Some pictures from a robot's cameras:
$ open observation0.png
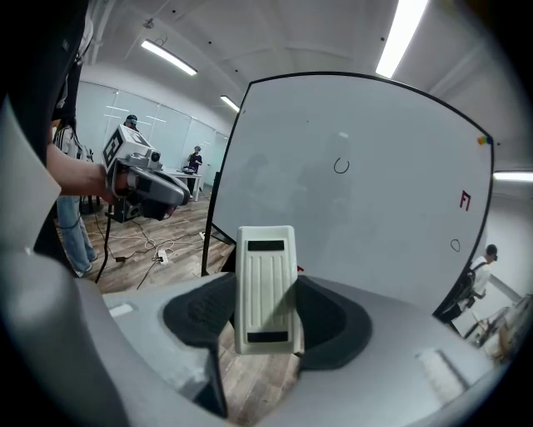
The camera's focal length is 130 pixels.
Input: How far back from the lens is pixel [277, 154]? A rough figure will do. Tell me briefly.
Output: 53 centimeters or so.
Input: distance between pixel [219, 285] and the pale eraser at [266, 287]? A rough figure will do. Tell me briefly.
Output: About 4 centimeters apart.
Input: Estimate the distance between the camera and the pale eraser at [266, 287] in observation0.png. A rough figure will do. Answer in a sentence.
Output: It's about 9 centimeters away.
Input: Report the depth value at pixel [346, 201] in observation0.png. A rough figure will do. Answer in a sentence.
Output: It's roughly 40 centimeters from the lens.
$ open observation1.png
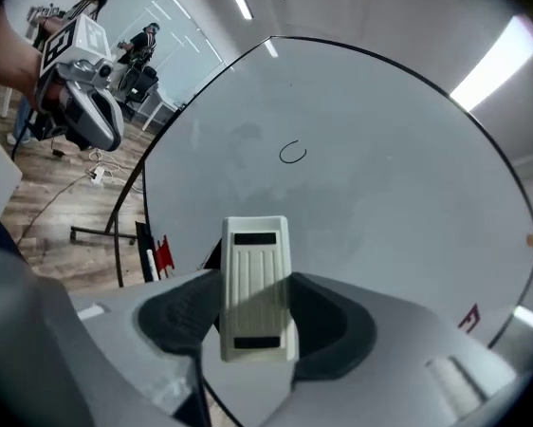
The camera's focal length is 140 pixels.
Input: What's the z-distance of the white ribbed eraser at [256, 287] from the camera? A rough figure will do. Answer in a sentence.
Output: Its depth is about 10 centimeters.
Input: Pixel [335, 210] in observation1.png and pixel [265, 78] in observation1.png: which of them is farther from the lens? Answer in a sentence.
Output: That would be pixel [265, 78] in observation1.png.
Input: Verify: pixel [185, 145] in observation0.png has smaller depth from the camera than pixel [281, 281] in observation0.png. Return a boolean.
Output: False
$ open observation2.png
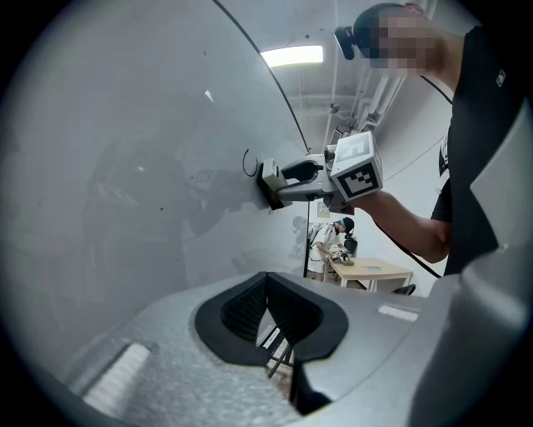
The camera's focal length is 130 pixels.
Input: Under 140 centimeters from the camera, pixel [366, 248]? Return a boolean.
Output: False
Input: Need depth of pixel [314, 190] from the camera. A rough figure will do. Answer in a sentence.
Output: It's 22 centimeters away.
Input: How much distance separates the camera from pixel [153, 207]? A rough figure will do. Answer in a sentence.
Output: Pixel [153, 207] sits about 10 centimeters away.
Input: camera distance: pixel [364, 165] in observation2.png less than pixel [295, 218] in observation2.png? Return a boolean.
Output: True
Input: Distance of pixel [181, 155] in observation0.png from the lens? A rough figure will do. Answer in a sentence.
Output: I'd estimate 335 centimeters.
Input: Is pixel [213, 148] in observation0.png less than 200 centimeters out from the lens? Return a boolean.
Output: False
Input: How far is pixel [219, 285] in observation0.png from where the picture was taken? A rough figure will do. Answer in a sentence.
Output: Its depth is about 7 centimeters.
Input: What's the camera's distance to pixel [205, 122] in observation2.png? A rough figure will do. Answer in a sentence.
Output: It's about 15 centimeters away.
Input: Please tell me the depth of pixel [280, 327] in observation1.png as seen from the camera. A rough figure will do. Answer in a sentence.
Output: That's 9 centimeters.
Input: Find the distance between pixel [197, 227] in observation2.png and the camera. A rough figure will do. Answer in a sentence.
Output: The camera is 15 centimeters from pixel [197, 227] in observation2.png.
